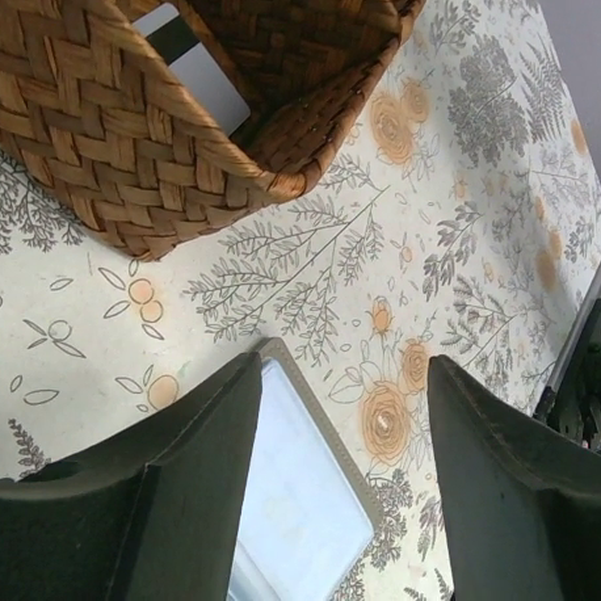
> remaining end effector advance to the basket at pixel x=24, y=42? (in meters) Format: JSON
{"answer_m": 0.052}
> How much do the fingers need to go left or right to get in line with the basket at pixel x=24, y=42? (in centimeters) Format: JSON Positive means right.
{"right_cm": -7.8}
